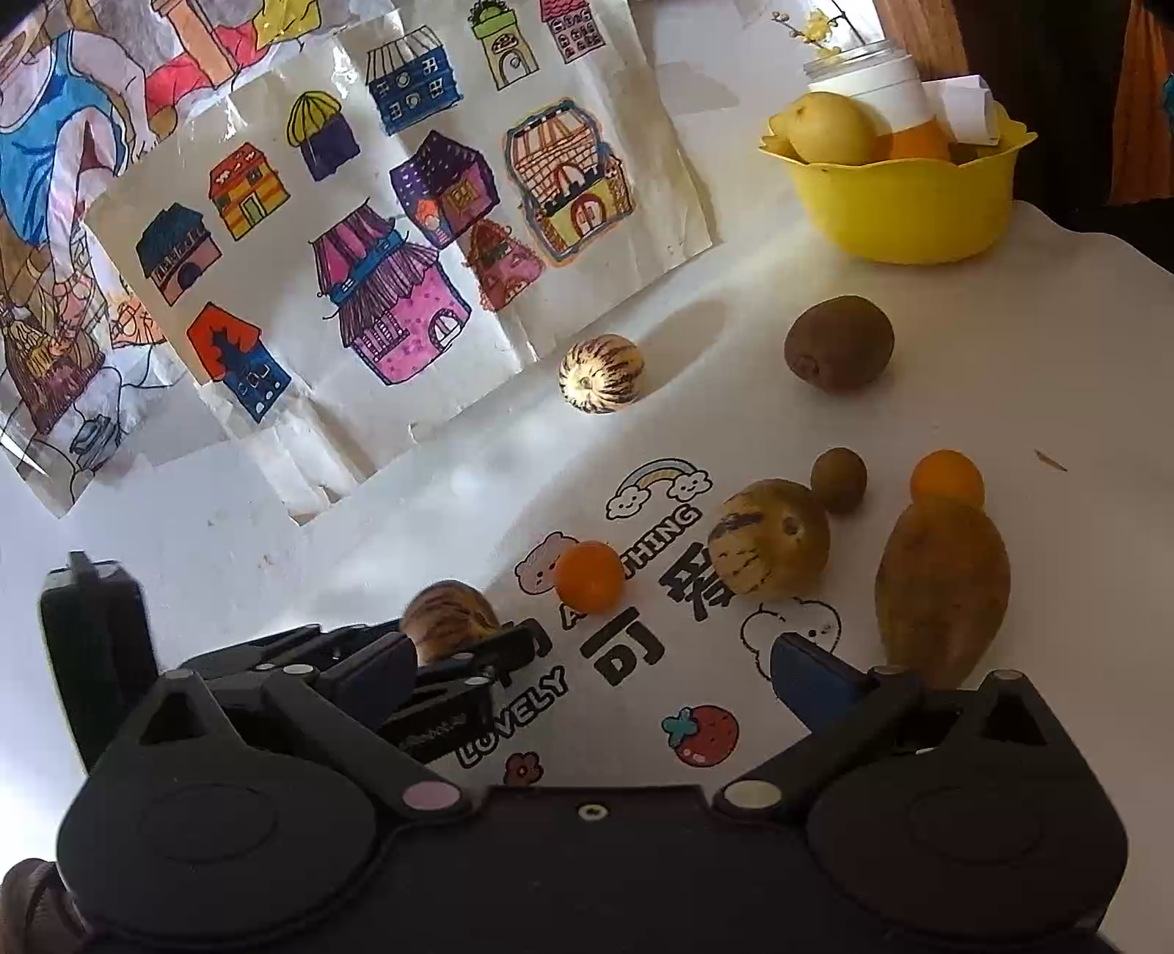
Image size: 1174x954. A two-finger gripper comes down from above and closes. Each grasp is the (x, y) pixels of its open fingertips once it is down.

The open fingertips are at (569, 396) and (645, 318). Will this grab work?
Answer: No

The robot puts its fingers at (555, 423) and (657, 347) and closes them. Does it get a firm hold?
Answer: Yes

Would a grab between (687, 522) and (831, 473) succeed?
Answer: No

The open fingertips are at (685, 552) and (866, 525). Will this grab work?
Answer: Yes

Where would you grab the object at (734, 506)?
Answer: [[696, 580], [855, 534]]

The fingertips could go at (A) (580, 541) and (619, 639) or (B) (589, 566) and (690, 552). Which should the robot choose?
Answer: A

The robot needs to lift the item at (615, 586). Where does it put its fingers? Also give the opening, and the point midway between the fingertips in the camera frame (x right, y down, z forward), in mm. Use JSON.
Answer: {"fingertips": [[588, 654], [602, 529]], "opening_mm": 70, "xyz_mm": [1, 39, 261]}

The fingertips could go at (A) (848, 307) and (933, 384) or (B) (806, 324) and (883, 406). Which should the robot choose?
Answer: B

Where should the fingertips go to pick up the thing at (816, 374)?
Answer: [[772, 382], [911, 342]]

